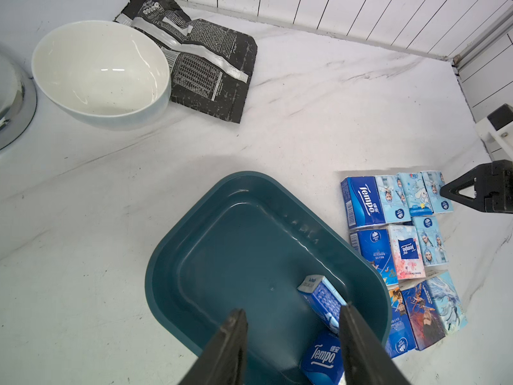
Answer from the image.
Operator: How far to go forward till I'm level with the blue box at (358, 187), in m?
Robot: Around 0.234 m.
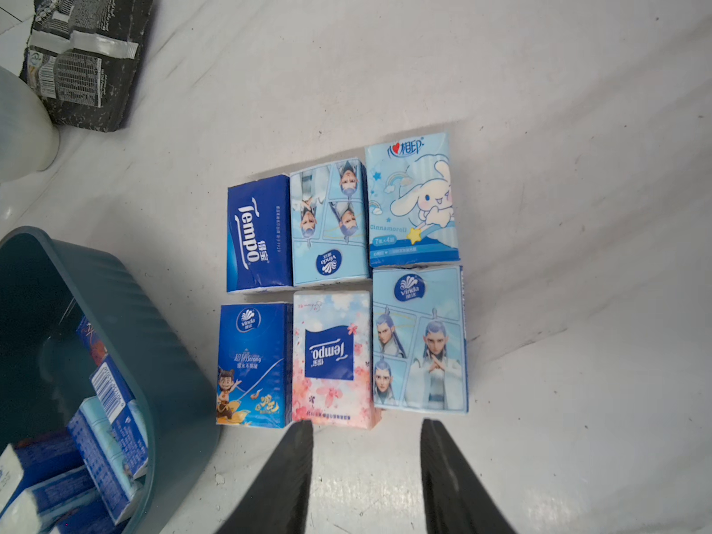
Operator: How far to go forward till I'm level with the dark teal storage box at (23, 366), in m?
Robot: Around 0.148 m.
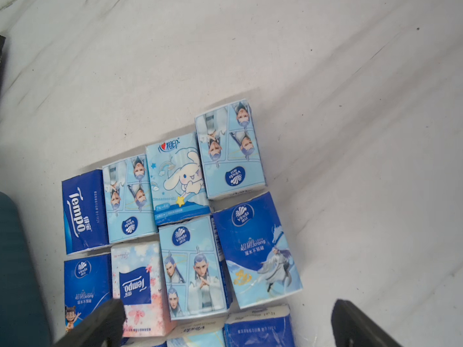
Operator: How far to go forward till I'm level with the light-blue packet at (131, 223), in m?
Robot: Around 0.105 m.
